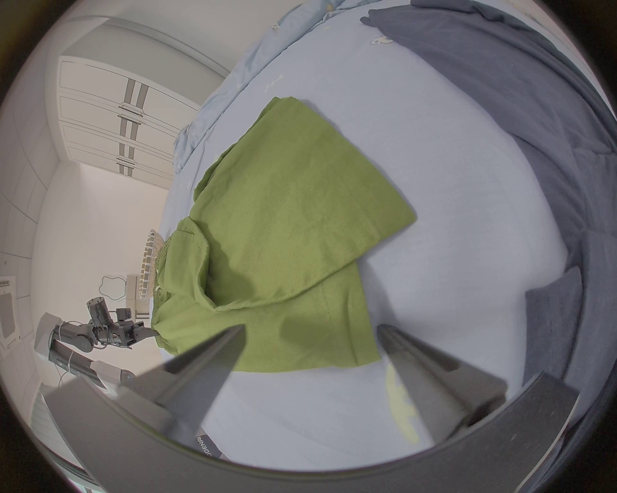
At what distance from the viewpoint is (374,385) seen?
0.070 m

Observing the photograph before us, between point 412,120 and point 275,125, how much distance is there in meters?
0.136

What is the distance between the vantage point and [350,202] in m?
0.099

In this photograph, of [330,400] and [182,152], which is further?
[182,152]

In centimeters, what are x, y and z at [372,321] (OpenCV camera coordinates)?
(3.4, 3.9, 8.0)

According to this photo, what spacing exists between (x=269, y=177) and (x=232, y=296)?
12.3 cm

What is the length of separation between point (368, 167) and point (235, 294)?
6.19 inches

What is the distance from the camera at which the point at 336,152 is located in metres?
0.112

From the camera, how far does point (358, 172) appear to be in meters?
0.100

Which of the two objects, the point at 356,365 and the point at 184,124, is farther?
the point at 184,124

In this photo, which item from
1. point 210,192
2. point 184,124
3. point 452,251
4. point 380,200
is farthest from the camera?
point 184,124

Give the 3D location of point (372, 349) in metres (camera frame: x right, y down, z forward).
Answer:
(0.034, 0.054, 0.076)

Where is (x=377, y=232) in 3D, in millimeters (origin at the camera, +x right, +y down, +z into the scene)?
(38, -8, 86)

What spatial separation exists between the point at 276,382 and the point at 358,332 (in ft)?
0.269

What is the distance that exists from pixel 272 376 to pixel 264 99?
1.278ft

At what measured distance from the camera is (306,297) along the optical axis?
11.0cm

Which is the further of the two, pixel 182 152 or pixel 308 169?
pixel 182 152

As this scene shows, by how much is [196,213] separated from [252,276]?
0.574 ft

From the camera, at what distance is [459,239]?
6.1 centimetres

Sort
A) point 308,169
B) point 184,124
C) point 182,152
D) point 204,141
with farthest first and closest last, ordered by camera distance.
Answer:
point 184,124
point 182,152
point 204,141
point 308,169

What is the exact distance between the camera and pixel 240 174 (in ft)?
0.597

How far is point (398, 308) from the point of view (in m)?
0.073

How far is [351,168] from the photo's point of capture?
103 millimetres
